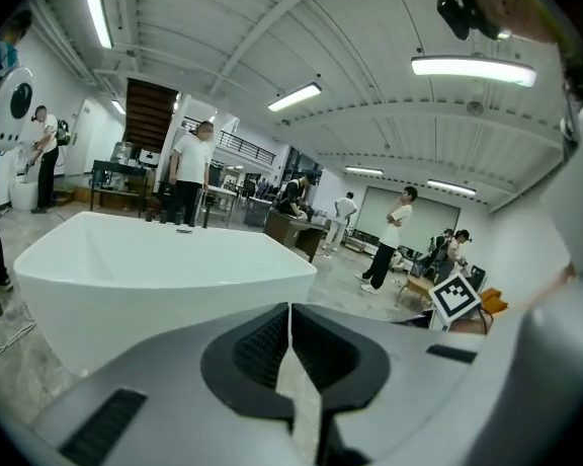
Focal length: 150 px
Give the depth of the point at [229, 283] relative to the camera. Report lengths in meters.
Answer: Approx. 0.573 m
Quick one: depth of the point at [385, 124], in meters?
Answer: Approx. 2.319 m
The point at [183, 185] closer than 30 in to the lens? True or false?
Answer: False
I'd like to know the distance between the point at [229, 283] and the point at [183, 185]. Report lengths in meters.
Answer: Approx. 1.873 m
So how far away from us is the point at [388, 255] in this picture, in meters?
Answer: Approx. 2.132 m
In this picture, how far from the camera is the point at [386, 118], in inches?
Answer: Approx. 84.0 in
